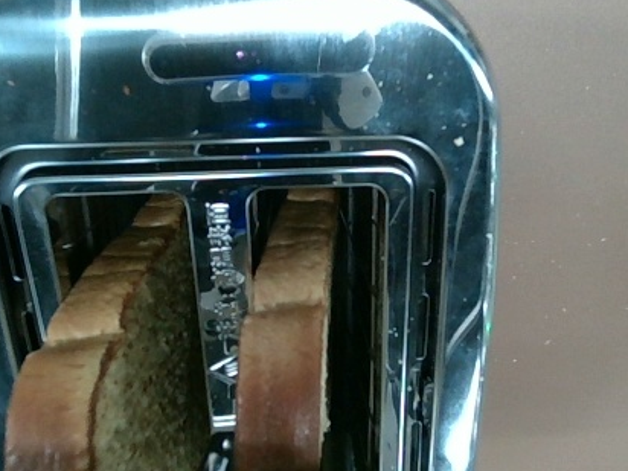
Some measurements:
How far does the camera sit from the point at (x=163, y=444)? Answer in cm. about 17.9 cm
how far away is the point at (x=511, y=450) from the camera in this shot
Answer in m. about 0.416 m
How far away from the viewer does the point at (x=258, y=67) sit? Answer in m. about 0.139 m
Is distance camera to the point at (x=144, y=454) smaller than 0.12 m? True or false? false
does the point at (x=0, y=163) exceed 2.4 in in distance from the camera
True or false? true
